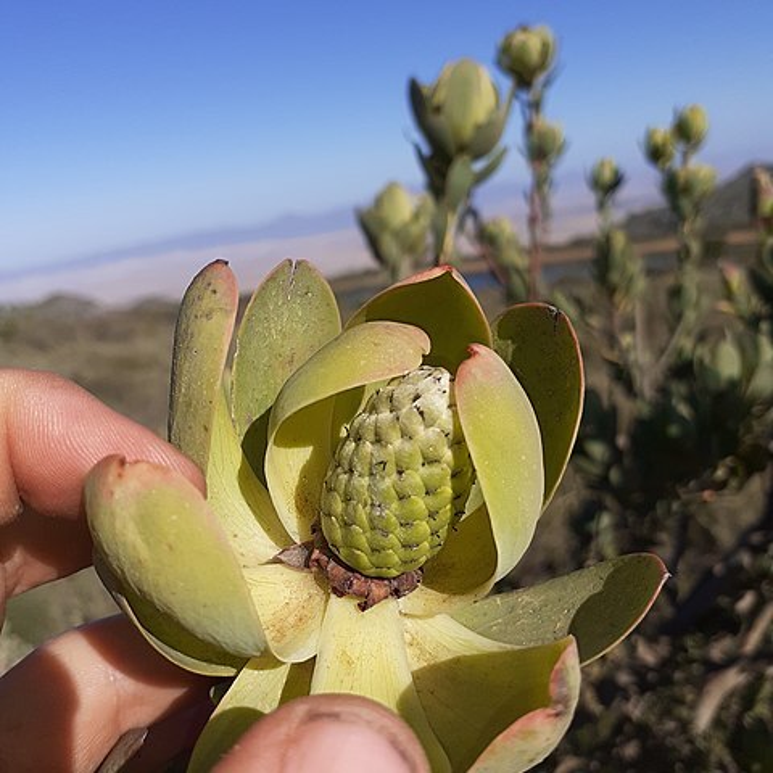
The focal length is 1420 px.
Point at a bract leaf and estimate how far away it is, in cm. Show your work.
Location: (501, 451)
Opposite edges: (482, 347), (519, 559)
Size in the image = sqrt((519 - 482)^2 + (559 - 347)^2) = 215 px
Actual size: about 2.6 cm
Distance from the camera = focal length * actual size / size in the image = 1420 * 2.6 / 215 = 17.2 cm
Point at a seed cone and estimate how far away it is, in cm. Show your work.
Location: (398, 477)
Opposite edges: (364, 574), (435, 367)
Size in the image = sqrt((435 - 364)^2 + (574 - 367)^2) = 219 px
Actual size: about 2.8 cm
Distance from the camera = focal length * actual size / size in the image = 1420 * 2.8 / 219 = 18.2 cm
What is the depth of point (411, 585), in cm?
18.8
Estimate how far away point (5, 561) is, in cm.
24.1
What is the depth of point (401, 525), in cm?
18.0
